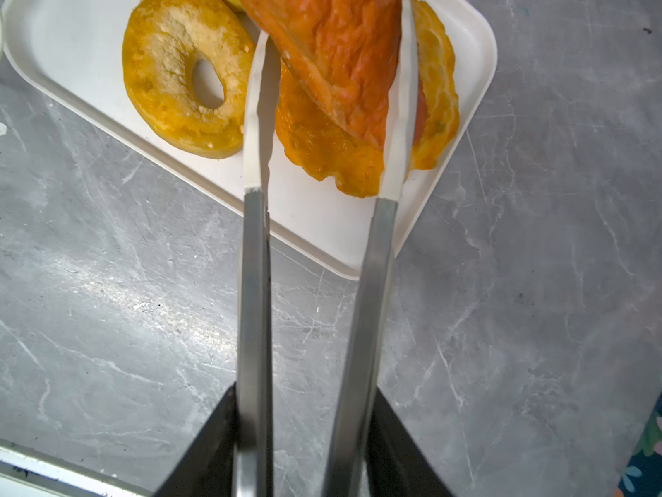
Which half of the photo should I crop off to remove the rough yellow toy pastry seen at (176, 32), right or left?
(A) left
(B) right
(A)
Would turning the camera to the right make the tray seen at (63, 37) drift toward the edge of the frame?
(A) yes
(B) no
(A)
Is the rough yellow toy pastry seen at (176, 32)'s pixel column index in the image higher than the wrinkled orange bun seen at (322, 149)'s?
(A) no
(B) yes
(A)
